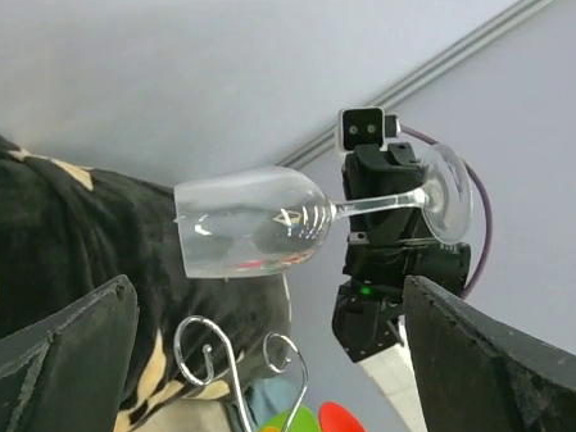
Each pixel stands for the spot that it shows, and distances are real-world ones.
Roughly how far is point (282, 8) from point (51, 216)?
39.0 cm

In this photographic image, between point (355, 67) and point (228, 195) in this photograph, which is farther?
point (355, 67)

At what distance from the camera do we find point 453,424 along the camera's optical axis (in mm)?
108

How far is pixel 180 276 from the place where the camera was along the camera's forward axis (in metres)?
0.600

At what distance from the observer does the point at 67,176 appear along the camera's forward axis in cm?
54.9

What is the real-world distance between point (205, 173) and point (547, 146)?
2.094ft

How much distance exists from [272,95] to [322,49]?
113mm

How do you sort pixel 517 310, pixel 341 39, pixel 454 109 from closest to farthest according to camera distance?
pixel 341 39 → pixel 517 310 → pixel 454 109

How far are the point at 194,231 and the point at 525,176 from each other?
31.82 inches

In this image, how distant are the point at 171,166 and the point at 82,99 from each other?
0.289 meters

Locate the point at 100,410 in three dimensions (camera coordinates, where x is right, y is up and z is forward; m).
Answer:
(-0.044, -0.046, 0.115)

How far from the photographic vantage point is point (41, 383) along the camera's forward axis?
86mm

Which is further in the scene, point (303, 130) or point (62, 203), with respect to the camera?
point (303, 130)

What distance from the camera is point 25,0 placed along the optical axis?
0.451 m

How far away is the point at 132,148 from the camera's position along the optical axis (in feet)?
2.549

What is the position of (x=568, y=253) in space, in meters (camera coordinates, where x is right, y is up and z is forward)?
(0.494, -0.066, 0.896)

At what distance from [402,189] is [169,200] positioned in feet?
1.217

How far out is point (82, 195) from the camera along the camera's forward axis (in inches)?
21.21

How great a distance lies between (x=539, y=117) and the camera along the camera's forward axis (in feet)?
3.061

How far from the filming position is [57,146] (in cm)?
67.5

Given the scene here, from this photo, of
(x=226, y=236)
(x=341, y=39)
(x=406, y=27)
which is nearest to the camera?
(x=226, y=236)

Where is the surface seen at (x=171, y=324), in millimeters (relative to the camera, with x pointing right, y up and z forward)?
(-135, -126, 572)
